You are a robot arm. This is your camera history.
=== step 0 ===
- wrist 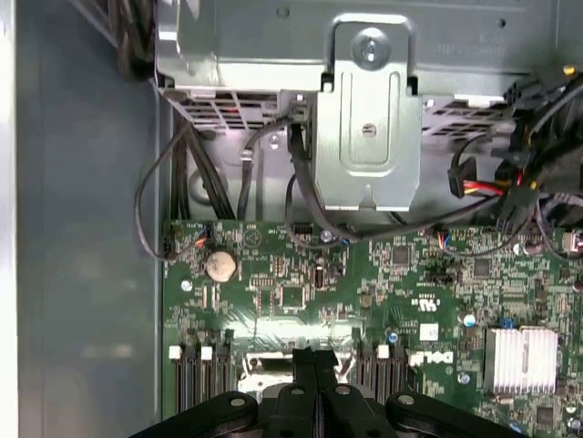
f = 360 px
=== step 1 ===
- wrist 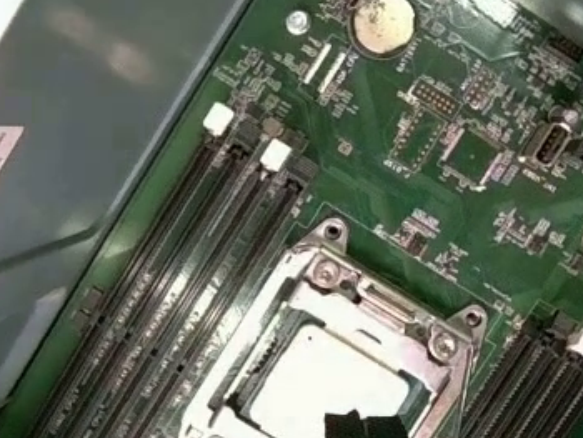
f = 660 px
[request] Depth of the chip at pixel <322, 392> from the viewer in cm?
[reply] 22.1 cm
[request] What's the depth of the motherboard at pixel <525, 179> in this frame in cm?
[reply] 21.8 cm
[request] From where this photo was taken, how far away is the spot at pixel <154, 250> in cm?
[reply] 22.2 cm
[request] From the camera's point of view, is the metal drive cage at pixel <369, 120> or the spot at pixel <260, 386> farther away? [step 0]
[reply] The spot at pixel <260, 386>
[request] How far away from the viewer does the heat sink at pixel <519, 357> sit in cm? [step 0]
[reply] 24.7 cm
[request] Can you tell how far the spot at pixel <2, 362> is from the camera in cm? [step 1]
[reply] 22.5 cm
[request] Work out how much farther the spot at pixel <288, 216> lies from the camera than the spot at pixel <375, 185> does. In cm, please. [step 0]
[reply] 8.4 cm
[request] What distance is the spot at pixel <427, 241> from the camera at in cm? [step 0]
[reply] 25.2 cm
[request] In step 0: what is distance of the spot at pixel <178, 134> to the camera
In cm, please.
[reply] 22.7 cm
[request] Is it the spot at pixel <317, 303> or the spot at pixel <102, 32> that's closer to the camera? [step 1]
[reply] The spot at pixel <102, 32>
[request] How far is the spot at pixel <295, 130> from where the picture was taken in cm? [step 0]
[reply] 18.4 cm
